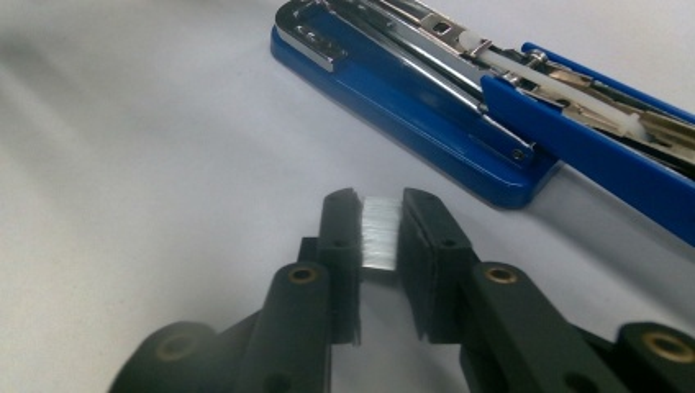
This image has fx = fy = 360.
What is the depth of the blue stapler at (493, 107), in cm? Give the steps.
Real size ≈ 4.6 cm
Edge pixels: (464, 186), (514, 51)
Size in pixels = √((514 − 464)² + (186 − 51)²) = 144 px
Distance from the camera = focal length × real size / size in pixels = 360 × 4.6 / 144 = 11.5 cm
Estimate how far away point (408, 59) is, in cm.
12.6
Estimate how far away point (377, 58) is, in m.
0.135
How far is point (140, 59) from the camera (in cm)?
16.9
